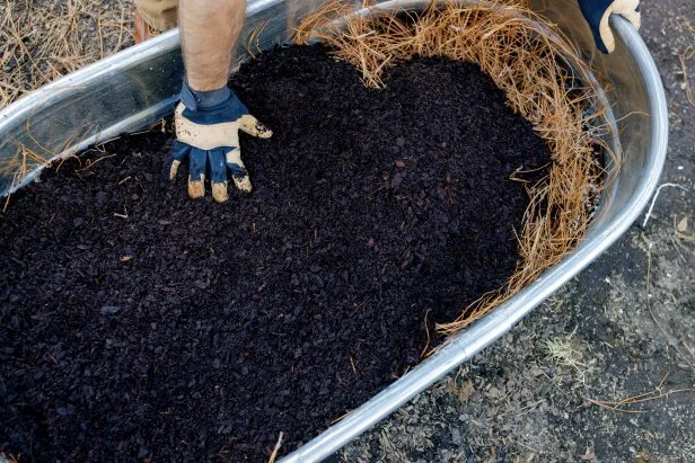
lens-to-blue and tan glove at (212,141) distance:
6.3 ft
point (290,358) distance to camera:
6.0 ft
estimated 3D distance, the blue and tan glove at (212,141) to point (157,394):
1.6 ft
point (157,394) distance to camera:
5.9 ft
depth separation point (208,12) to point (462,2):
1.5 ft
